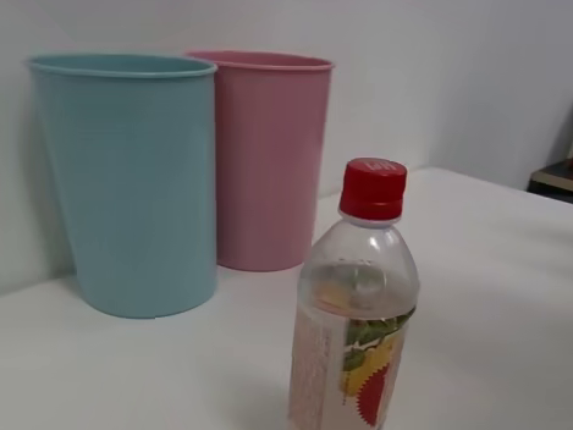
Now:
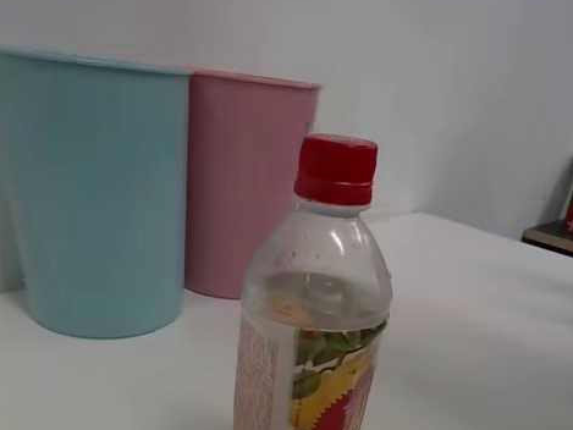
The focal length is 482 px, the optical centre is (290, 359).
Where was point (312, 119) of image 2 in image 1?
[327, 96]
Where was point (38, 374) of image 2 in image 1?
[103, 354]
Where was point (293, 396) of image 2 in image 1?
[344, 369]
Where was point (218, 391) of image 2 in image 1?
[260, 360]
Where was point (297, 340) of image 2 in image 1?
[347, 327]
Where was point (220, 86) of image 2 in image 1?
[241, 76]
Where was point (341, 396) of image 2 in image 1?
[381, 367]
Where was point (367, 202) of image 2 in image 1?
[398, 215]
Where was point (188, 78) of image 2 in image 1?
[214, 75]
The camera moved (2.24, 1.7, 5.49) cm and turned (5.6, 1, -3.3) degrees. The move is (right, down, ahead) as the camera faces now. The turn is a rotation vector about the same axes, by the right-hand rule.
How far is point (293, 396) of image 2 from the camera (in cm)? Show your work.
In image 1: (344, 369)
Lens distortion: small
Without the rotation = (344, 369) rotated by (-5.6, -1, 3.3) degrees = (334, 419)
Disparity in x = 334 - 293 = 41 px
Pixels from centre = 334 - 290 = 44 px
Depth = (focal length · move right - pixels from centre · move ahead) / disparity = (482 · 2.24 - 44 · 5.49) / 41 = (1079.68 - 241.56) / 41 = 838.12 / 41 = 20.4 cm
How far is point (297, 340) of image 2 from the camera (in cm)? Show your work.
In image 1: (347, 327)
Lens distortion: small
Without the rotation = (347, 327) rotated by (-5.6, -1, 3.3) degrees = (339, 377)
Disparity in x = 339 - 297 = 42 px
Pixels from centre = 339 - 290 = 49 px
Depth = (focal length · move right - pixels from centre · move ahead) / disparity = (482 · 2.24 - 49 · 5.49) / 42 = (1079.68 - 269.01) / 42 = 810.67 / 42 = 19.3 cm
